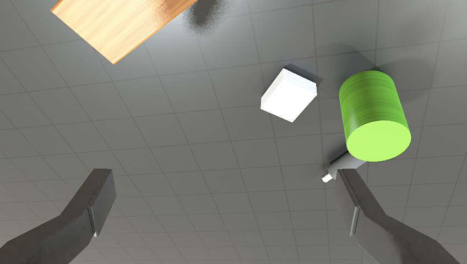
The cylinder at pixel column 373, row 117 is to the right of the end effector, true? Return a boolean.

True

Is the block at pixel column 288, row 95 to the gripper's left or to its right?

Right

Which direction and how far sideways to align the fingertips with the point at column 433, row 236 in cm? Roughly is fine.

Right 19 cm

